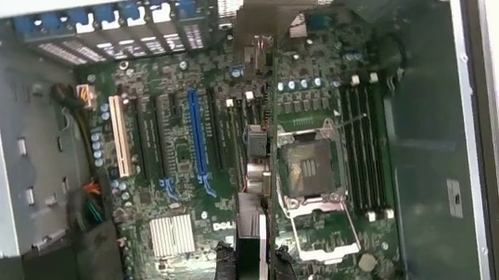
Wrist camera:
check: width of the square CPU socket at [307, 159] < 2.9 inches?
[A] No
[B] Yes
[B]
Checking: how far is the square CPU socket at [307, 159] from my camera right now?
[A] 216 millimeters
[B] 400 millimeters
[B]
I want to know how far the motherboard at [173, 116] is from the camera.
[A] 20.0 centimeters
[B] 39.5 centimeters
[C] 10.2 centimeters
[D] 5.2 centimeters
[B]
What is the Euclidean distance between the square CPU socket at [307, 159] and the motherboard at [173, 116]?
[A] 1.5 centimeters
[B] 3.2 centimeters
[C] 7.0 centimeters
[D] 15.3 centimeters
[D]
